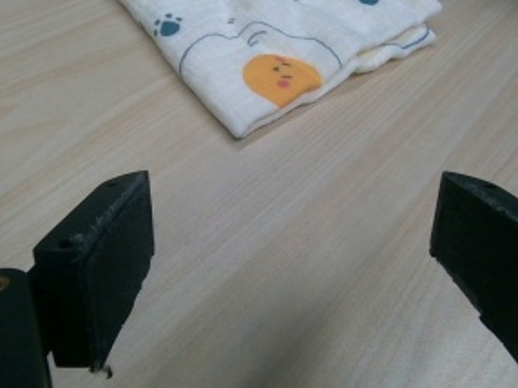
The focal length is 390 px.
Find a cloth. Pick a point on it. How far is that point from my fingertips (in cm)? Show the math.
Where the fingertips would meet: pixel (292, 196), depth ≈ 11.4 cm
Cloth: pixel (274, 15), depth ≈ 20.4 cm
Forward = object depth - fingertip depth = 20.4 - 11.4 = 9.0 cm
Right of the fingertips ≈ -0.2 cm
Down from the fingertips ≈ -8.8 cm
Straight-line distance = √(forward² + right² + down²) = √(9.0² + (-0.2)² + (-8.8)²) = 12.6 cm
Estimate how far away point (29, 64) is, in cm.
18.7
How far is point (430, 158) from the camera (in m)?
0.18
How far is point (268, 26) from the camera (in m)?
0.20
